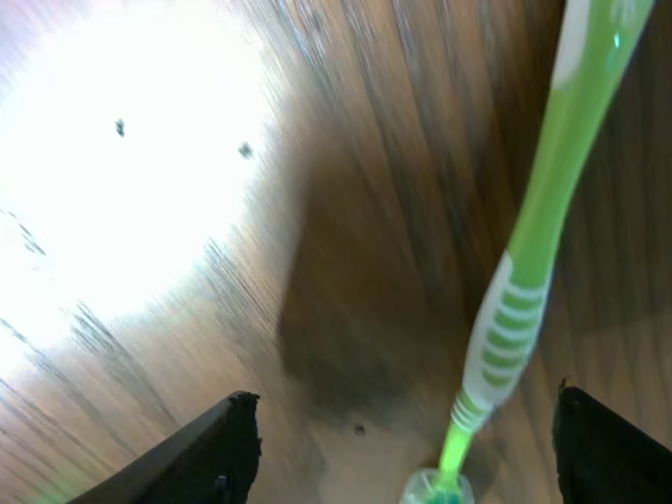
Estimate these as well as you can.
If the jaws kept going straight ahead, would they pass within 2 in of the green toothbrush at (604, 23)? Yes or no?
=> No
